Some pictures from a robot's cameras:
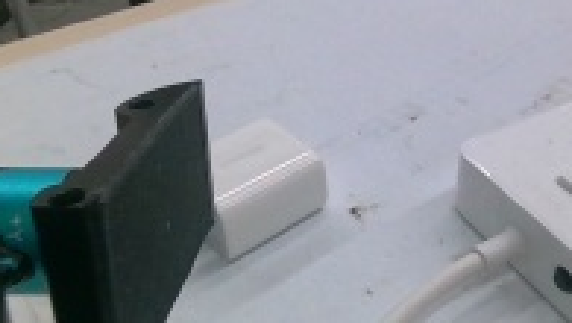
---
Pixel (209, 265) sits 25.6 cm from the camera.
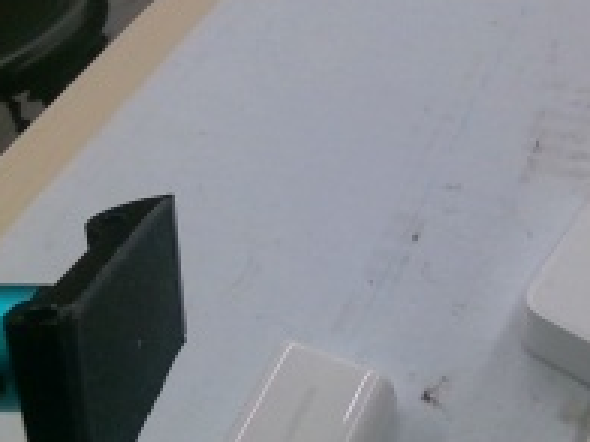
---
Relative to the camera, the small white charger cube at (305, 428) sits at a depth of 22.0 cm.
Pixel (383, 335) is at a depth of 26.5 cm.
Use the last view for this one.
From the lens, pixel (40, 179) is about 39.7 cm away.
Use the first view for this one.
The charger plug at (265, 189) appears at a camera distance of 24.9 cm.
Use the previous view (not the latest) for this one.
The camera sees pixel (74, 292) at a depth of 7.5 cm.
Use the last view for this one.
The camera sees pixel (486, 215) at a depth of 28.9 cm.
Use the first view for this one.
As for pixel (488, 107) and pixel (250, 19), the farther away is pixel (250, 19).
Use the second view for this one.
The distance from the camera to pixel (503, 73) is 34.2 cm.
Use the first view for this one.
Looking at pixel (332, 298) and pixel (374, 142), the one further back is pixel (374, 142).
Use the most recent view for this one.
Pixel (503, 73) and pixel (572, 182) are 8.3 cm apart.
